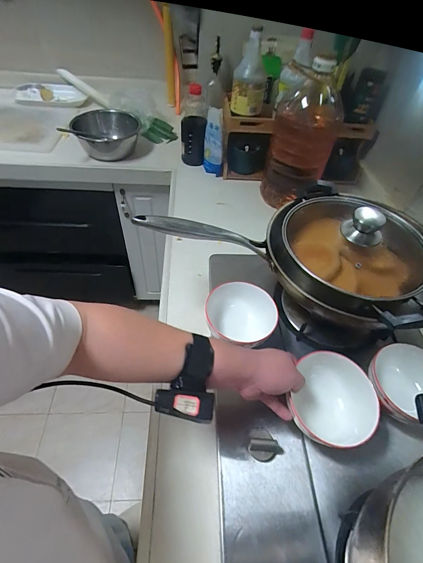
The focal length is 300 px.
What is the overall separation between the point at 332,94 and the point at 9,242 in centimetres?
113.2

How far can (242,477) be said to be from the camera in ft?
1.409

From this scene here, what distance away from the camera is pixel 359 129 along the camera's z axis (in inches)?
33.88

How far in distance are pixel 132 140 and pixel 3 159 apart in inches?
15.58

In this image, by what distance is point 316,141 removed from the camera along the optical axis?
708mm

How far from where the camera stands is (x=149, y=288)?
1.285 m

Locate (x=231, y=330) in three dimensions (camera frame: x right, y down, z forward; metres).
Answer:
(0.040, 0.097, 0.598)

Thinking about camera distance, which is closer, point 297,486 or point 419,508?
point 419,508

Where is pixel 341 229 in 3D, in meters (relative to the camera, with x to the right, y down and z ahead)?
(0.226, -0.089, 0.523)

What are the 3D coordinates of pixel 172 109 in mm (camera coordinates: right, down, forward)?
(-158, -694, 1218)

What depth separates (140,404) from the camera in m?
1.168

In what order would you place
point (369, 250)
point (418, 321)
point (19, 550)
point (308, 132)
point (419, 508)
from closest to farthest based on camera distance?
point (19, 550), point (419, 508), point (418, 321), point (369, 250), point (308, 132)

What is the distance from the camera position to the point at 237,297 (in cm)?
56.1

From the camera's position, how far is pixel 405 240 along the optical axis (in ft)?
1.725

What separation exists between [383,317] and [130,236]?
35.34 inches

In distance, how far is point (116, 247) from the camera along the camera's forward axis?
114.6cm

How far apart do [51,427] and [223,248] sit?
0.935 meters

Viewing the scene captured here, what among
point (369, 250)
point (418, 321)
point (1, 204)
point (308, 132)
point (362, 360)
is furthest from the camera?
point (1, 204)

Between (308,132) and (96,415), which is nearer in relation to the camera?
(308,132)

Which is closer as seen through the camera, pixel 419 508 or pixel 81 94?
pixel 419 508

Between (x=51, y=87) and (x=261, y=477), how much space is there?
4.720 ft

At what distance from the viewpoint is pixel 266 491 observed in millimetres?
421

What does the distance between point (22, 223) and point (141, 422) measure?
0.842 m
